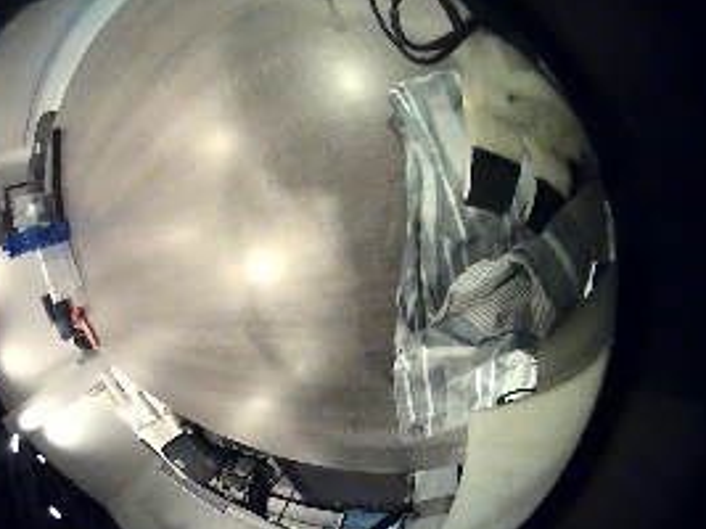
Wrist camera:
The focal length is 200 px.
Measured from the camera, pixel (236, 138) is 0.130 m away.
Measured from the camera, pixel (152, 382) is 0.259 m away.
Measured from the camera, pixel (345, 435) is 0.216 m away.
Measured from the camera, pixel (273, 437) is 0.240 m away.
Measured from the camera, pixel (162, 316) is 0.189 m away.
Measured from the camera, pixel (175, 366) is 0.220 m away.
